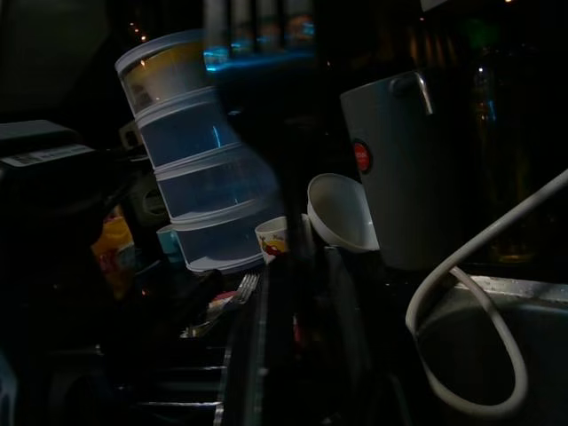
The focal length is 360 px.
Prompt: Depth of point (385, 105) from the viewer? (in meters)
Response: It's 0.40 m away.

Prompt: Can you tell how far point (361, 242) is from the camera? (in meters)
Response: Its depth is about 0.56 m.

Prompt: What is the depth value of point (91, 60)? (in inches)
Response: Somewhere near 35 in.

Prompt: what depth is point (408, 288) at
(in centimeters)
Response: About 43 cm from the camera.

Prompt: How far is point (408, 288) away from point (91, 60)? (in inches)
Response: It comes to 35 in.

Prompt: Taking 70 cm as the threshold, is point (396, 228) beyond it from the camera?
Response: no

